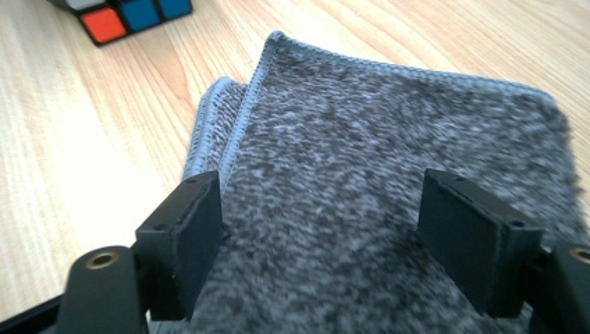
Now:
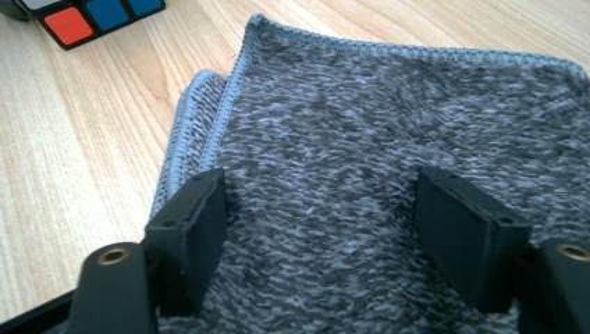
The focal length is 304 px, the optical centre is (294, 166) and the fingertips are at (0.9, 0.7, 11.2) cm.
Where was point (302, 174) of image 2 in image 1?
[312, 177]
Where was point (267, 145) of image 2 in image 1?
[282, 150]
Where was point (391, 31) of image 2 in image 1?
[394, 49]
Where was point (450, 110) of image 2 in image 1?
[443, 127]
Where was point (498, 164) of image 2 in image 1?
[482, 176]
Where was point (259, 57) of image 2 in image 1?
[275, 69]
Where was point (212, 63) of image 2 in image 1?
[229, 67]
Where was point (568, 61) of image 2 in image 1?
[541, 92]
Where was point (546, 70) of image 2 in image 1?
[523, 98]
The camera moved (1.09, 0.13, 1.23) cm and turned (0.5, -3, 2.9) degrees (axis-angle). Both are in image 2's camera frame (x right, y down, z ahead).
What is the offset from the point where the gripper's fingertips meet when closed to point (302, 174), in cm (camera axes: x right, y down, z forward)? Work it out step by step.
Same point in image 1: (312, 177)
Lens distortion: small
With the camera's turn undone = (312, 177) rotated by (-0.5, 3, -2.9) degrees = (329, 178)
Disparity in x = 329 − 302 = 27 px
Pixels from centre = 329 − 294 = 35 px
Depth = (focal length × move right − pixels from centre × move ahead) ÷ disparity = (304 × 1.09 − 35 × 1.23) ÷ 27 = (331.36 − 43.05) ÷ 27 = 288.31 ÷ 27 = 10.7 cm
Right of the camera = (x − centre x) × depth ÷ focal length = (302 − 294) × 10.7 ÷ 304 = 0.3 cm
Down from the camera = (y − centre y) × depth ÷ focal length = (174 − 166) × 10.7 ÷ 304 = 0.3 cm
From the fingertips = (right, down, depth) − fingertips = (0.3, 0.3, 10.7) − (0.9, 0.7, 11.2) = (-0.6, -0.4, -0.5) cm
Between the fingers? yes
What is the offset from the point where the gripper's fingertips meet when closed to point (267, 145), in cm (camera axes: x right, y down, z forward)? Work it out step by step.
Same point in image 1: (282, 150)
Lens distortion: small
With the camera's turn undone = (282, 150) rotated by (-0.5, 3, -2.9) degrees = (297, 153)
Disparity in x = 297 − 267 = 30 px
Pixels from centre = 297 − 294 = 3 px
Depth = (focal length × move right − pixels from centre × move ahead) ÷ disparity = (304 × 1.09 − 3 × 1.23) ÷ 30 = (331.36 − 3.69) ÷ 30 = 327.67 ÷ 30 = 10.9 cm
Right of the camera = (x − centre x) × depth ÷ focal length = (267 − 294) × 10.9 ÷ 304 = -1.0 cm
Down from the camera = (y − centre y) × depth ÷ focal length = (145 − 166) × 10.9 ÷ 304 = -0.8 cm
From the fingertips = (right, down, depth) − fingertips = (-1.0, -0.8, 10.9) − (0.9, 0.7, 11.2) = (-1.9, -1.5, -0.3) cm
Between the fingers? maybe
